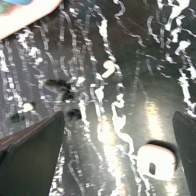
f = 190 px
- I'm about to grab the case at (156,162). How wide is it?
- I'd say 5.5 centimetres.
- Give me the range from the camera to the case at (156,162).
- It's 26.2 centimetres away.
